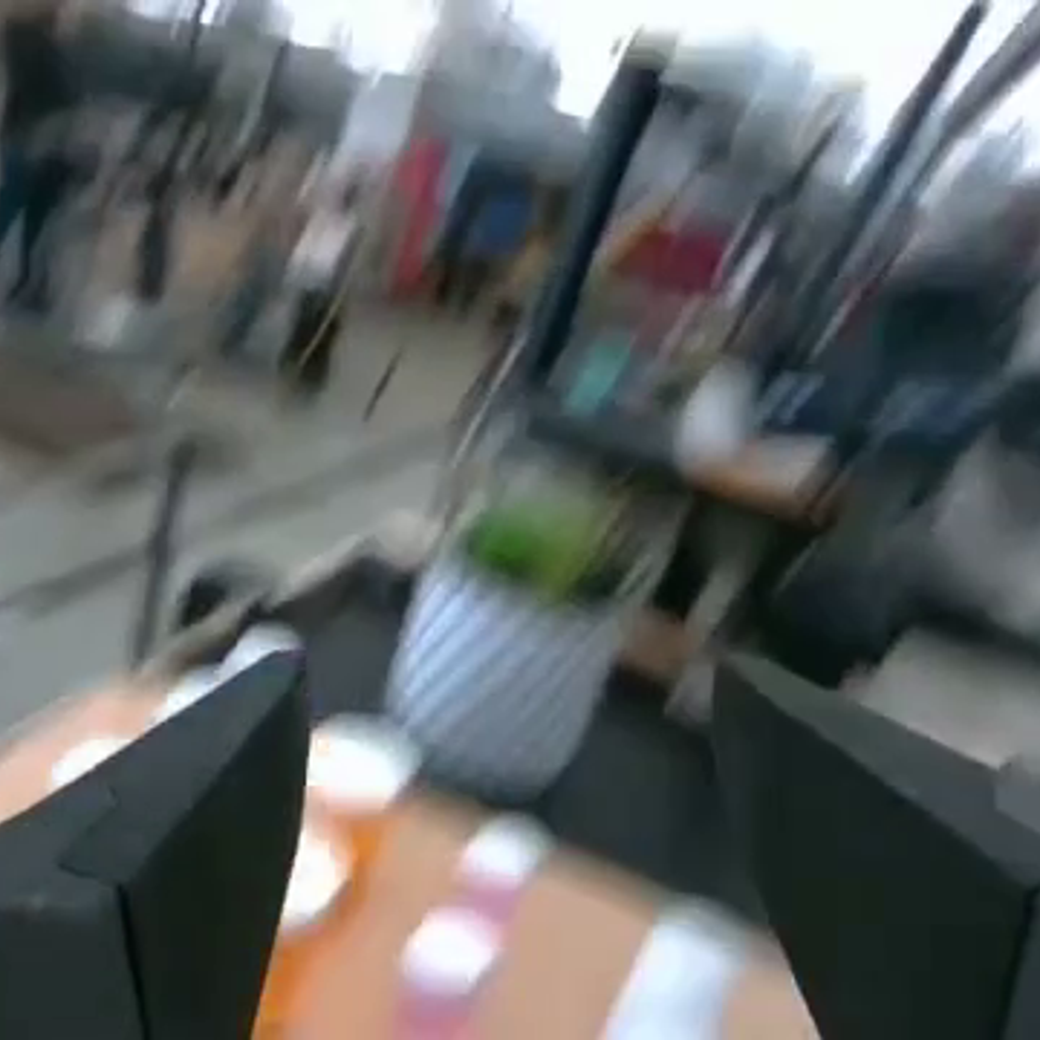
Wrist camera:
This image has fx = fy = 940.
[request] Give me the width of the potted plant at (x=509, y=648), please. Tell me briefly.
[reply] About 5.2 inches.
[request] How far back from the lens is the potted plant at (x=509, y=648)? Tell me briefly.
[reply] Depth: 22.0 inches.
